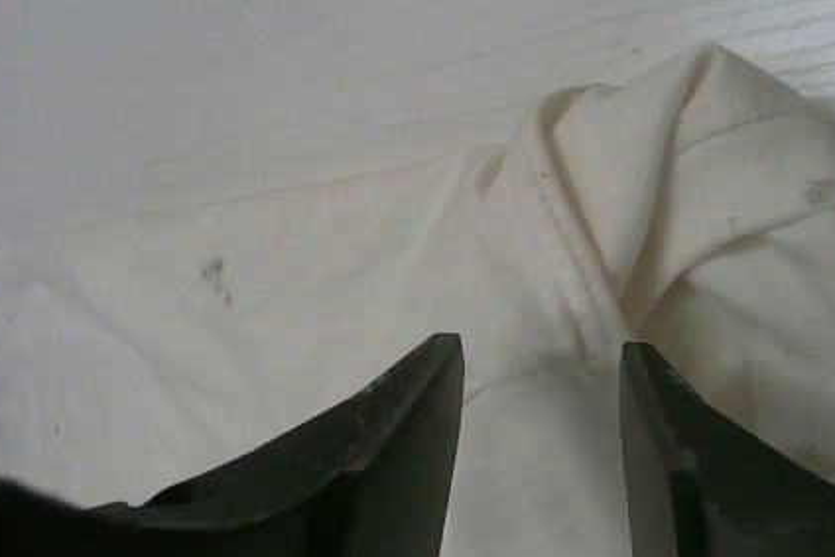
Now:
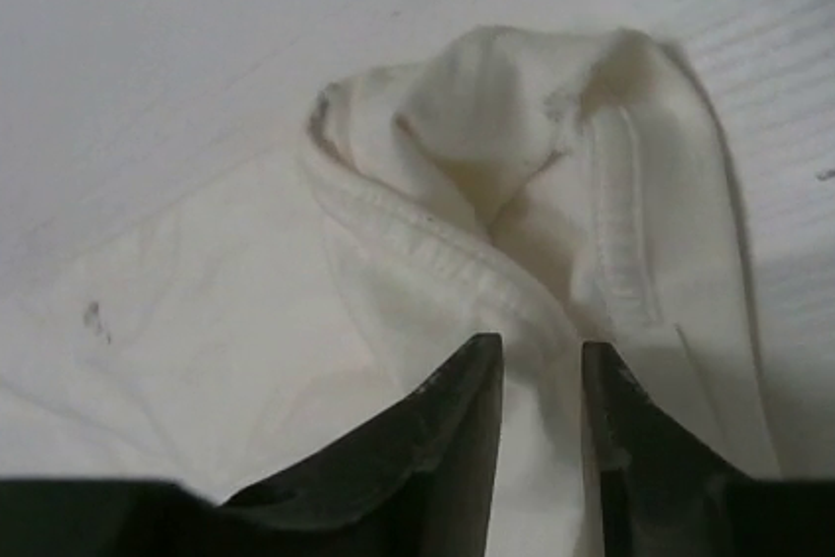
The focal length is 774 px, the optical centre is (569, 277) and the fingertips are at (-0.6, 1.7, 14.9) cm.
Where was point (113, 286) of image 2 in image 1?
[242, 247]
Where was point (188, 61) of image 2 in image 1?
[373, 39]
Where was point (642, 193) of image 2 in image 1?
out of view
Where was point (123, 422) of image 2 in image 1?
[223, 387]
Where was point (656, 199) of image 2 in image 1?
out of view
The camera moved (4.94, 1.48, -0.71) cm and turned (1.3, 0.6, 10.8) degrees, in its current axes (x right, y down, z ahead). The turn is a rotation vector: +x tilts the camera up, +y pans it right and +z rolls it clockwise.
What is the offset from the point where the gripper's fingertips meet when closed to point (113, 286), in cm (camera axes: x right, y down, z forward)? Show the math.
In image 1: (242, 247)
Lens distortion: small
With the camera's turn undone = (242, 247) rotated by (-1.3, -0.6, -10.8) degrees = (234, 327)
Shift in x = 234 − 113 = 121 px
Pixels from centre = 234 − 569 = -335 px
Depth = (focal length × move right − pixels from centre × move ahead) / shift = (774 × 4.94 − (-335) × (-0.71)) / 121 = (3823.56 − 237.85) / 121 = 3585.71 / 121 = 29.6 cm
Right of the camera ≈ -17.7 cm
Down from the camera ≈ 0.3 cm
From the fingertips = (right, down, depth) − fingertips = (-17.7, 0.3, 29.6) − (-0.6, 1.7, 14.9) = (-17.1, -1.4, 14.7) cm
Would closing now pinch that exact spot? no
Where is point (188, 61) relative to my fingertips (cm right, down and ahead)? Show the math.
In image 1: (373, 39)
Lens distortion: small
With the camera's turn undone = (373, 39) rotated by (-1.3, -0.6, -10.8) degrees = (326, 99)
Shift in x = 326 − 188 = 138 px
Pixels from centre = 326 − 569 = -243 px
Depth = (focal length × move right − pixels from centre × move ahead) / shift = (774 × 4.94 − (-243) × (-0.71)) / 138 = (3823.56 − 172.53) / 138 = 3651.03 / 138 = 26.5 cm
Right of the camera ≈ -13.2 cm
Down from the camera ≈ -7.4 cm
From the fingertips = (right, down, depth) − fingertips = (-13.2, -7.4, 26.5) − (-0.6, 1.7, 14.9) = (-12.6, -9.1, 11.6) cm
Would closing now pinch that exact spot? no
